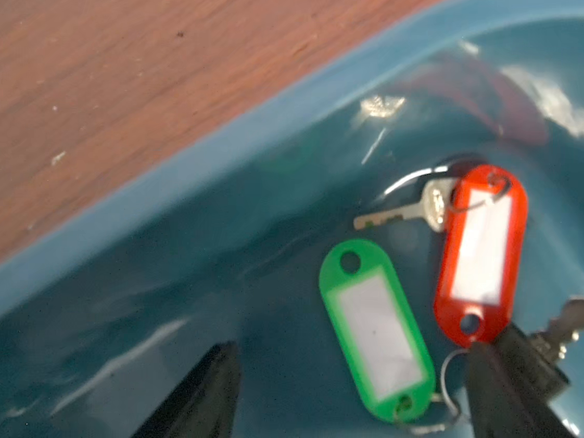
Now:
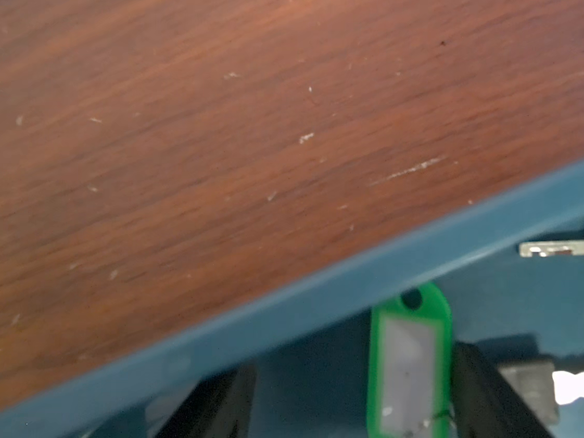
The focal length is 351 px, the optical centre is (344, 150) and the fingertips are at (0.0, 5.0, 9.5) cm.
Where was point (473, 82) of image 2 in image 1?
[214, 67]
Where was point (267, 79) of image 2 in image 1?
[9, 108]
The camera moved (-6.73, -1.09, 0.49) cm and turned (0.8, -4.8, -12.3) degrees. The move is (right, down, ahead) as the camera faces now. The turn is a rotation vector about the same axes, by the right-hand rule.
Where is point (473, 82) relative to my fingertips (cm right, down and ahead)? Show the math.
Match in image 1: (214, 67)
Lens distortion: small
Without the rotation = (214, 67) rotated by (-0.8, 4.8, 12.3) degrees = (266, 52)
Disparity in x = 266 − 473 = -207 px
Pixels from centre = 266 − 344 = -78 px
Depth = (focal length × move right − pixels from centre × move ahead) ÷ disparity = (351 × (-6.73) − (-78) × 0.49) ÷ (-207) = (-2362.23 − (-38.22)) ÷ (-207) = -2324.01 ÷ (-207) = 11.2 cm
Right of the camera ≈ 4.1 cm
Down from the camera ≈ -2.0 cm
Offset = (right, down, depth) − fingertips = (4.1, -2.0, 11.2) − (0.0, 5.0, 9.5) = (4.1, -7.0, 1.7) cm
If I closed now, would that point be between the fingertips? no
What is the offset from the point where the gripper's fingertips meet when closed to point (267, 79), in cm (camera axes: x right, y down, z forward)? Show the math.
Match in image 1: (9, 108)
Lens distortion: small
Without the rotation = (9, 108) rotated by (-0.8, 4.8, 12.3) degrees = (76, 53)
Disparity in x = 76 − 267 = -191 px
Pixels from centre = 76 − 344 = -268 px
Depth = (focal length × move right − pixels from centre × move ahead) ÷ disparity = (351 × (-6.73) − (-268) × 0.49) ÷ (-191) = (-2362.23 − (-131.32)) ÷ (-191) = -2230.91 ÷ (-191) = 11.7 cm
Right of the camera ≈ -2.6 cm
Down from the camera ≈ -2.2 cm
Offset = (right, down, depth) − fingertips = (-2.6, -2.2, 11.7) − (0.0, 5.0, 9.5) = (-2.6, -7.2, 2.2) cm
If I closed now, would that point be between the fingertips? no
